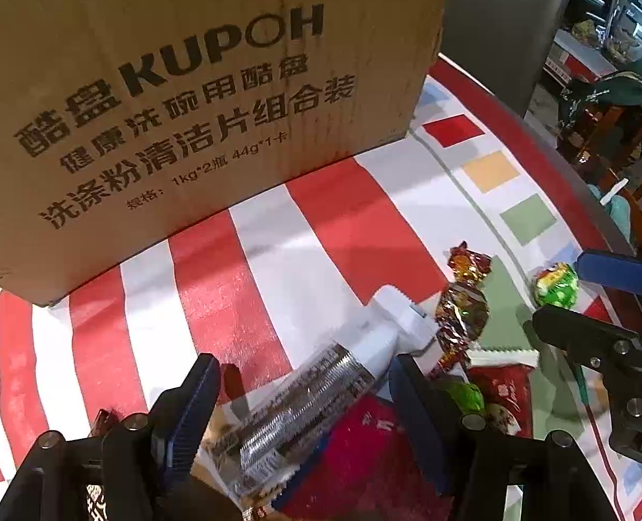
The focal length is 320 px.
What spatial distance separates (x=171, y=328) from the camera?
0.13 m

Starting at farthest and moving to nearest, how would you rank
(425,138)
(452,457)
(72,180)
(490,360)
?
(425,138), (490,360), (72,180), (452,457)

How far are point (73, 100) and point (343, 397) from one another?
5.12 inches

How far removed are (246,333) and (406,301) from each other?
67mm

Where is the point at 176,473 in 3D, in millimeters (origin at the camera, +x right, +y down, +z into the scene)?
(-37, 56, 65)

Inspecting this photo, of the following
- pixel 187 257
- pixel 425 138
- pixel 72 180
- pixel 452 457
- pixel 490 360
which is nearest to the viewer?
pixel 452 457

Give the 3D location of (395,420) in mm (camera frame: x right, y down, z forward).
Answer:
(27, 56, 102)

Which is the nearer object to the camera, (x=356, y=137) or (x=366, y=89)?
(x=366, y=89)

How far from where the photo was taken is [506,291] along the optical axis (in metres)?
0.14

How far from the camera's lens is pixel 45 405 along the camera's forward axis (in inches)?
4.27

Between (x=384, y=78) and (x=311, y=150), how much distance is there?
0.05 m

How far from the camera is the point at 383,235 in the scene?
5.92 inches

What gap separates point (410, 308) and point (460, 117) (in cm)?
14.6

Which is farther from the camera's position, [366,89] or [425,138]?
[425,138]

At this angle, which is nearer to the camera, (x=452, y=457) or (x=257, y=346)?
(x=452, y=457)

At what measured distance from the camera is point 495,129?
7.35 inches

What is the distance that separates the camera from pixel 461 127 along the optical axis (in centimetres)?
18.5

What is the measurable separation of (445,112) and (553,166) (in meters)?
0.09

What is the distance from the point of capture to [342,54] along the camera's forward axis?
10.2 cm

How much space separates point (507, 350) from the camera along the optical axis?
129 millimetres

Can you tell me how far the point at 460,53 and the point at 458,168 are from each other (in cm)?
49.2

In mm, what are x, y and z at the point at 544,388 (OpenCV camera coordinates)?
(110, 60, 121)

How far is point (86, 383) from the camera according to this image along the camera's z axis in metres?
0.12
